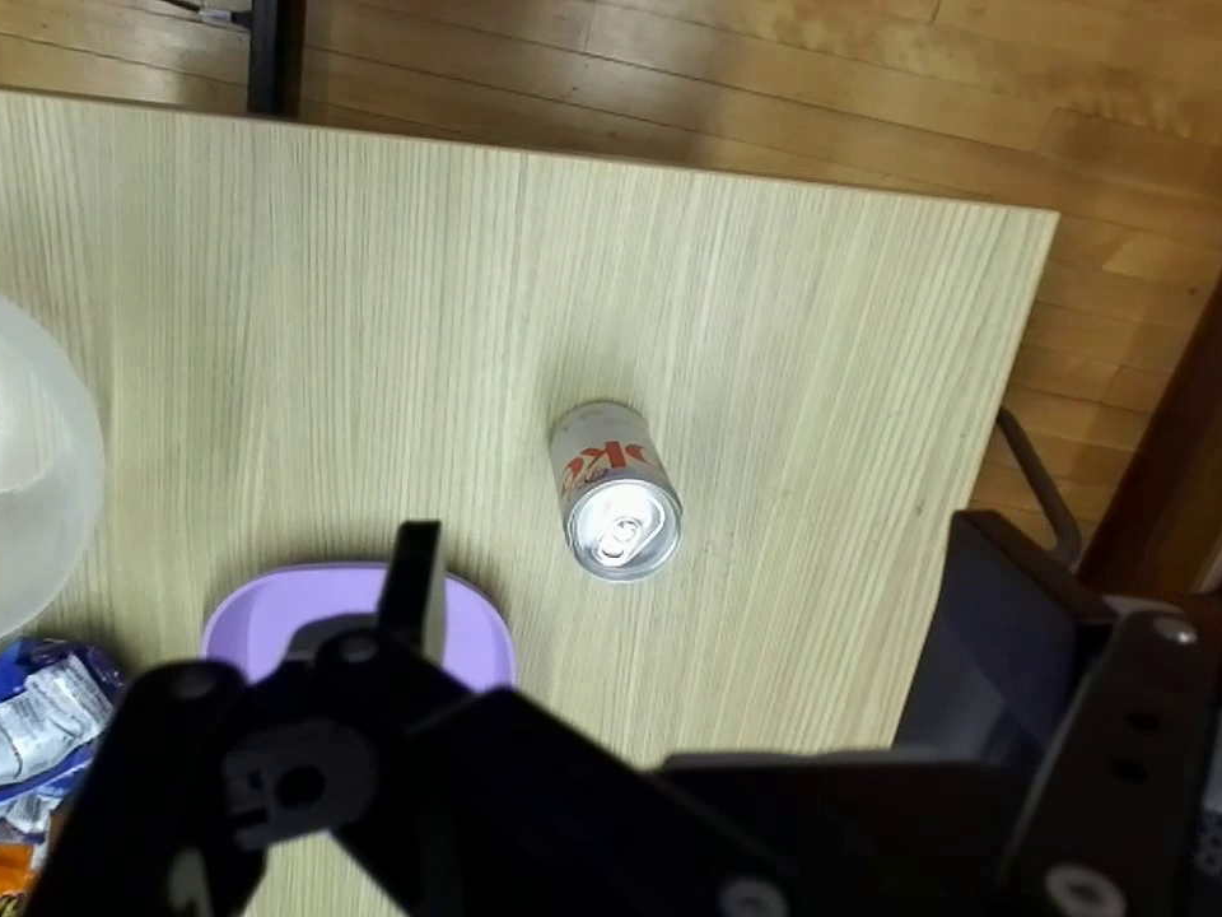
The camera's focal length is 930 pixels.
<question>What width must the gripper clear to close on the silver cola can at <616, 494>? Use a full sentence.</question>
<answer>The real width of the silver cola can at <616, 494> is roughly 2.0 inches.</answer>
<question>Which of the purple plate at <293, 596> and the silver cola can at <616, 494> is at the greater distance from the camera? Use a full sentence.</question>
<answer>Of the purple plate at <293, 596> and the silver cola can at <616, 494>, the more remote from the camera is the purple plate.</answer>
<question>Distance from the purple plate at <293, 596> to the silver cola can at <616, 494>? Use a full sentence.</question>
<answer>Taking depth into account, the silver cola can at <616, 494> and the purple plate at <293, 596> are 9.3 inches apart.</answer>
